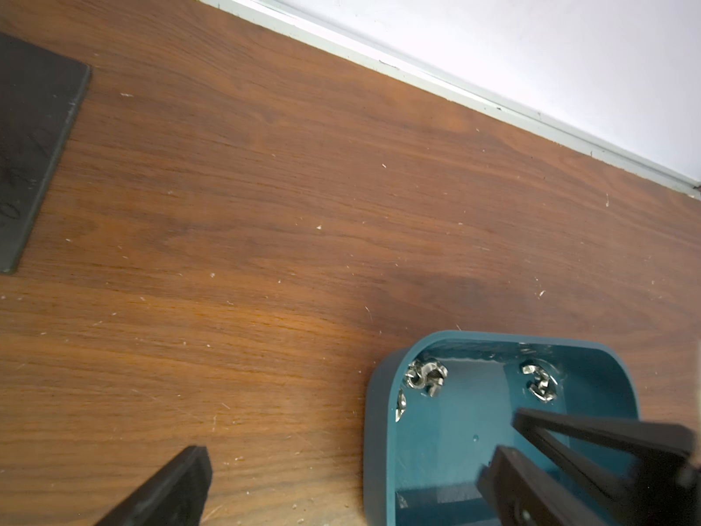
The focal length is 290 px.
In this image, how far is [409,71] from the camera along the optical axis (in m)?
0.350

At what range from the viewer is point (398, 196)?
0.979 ft

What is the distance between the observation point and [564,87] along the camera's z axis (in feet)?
1.297

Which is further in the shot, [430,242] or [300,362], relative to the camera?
[430,242]

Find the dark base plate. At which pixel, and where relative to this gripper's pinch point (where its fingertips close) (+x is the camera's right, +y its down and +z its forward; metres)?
(17,136), offset (-0.211, -0.133, 0.101)

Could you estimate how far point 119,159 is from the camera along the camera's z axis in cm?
21.5

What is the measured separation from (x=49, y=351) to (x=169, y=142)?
0.504ft

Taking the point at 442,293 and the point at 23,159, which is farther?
the point at 442,293

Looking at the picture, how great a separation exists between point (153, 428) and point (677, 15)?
582 millimetres

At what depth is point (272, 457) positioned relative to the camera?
7.87 inches

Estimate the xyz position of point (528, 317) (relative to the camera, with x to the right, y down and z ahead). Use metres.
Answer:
(0.196, 0.057, 0.323)

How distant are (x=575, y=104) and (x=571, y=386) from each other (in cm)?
35.0

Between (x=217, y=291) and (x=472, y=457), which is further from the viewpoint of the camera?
(x=472, y=457)

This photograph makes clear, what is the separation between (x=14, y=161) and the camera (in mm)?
187

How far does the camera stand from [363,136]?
30.2cm

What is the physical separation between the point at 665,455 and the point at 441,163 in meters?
0.274

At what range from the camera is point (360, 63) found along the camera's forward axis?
1.066 feet

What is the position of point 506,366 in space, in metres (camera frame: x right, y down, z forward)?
(0.154, 0.097, 0.288)
